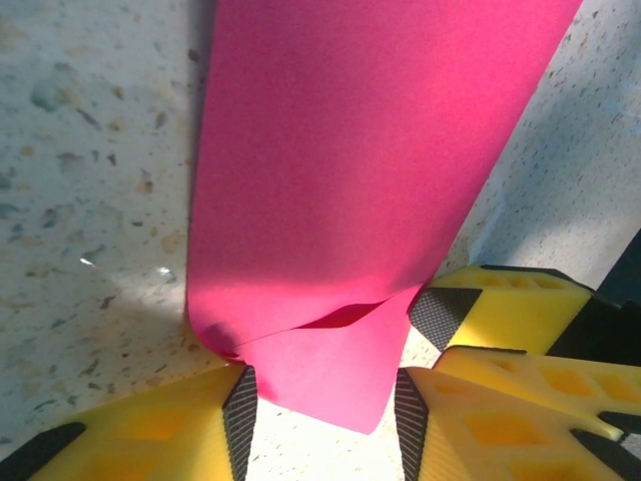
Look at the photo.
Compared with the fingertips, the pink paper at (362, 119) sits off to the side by 0.7 cm to the right.
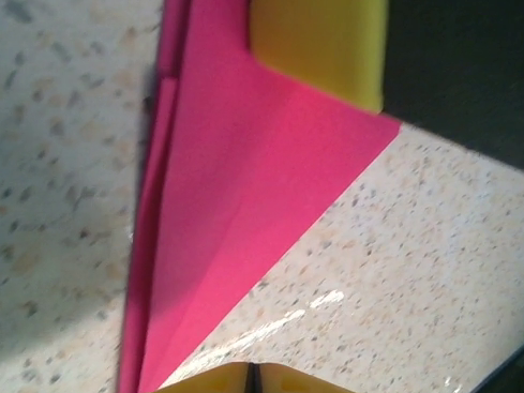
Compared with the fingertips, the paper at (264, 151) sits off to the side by 0.2 cm to the right.
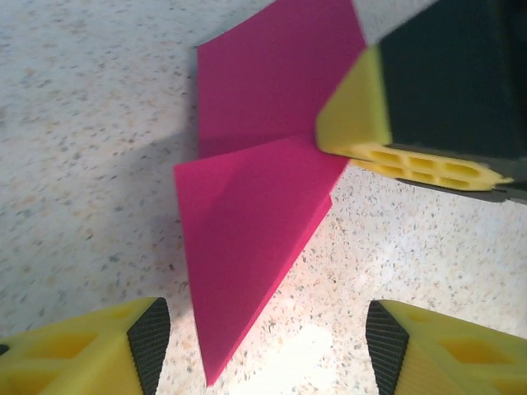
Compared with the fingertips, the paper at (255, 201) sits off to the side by 0.6 cm to the left.
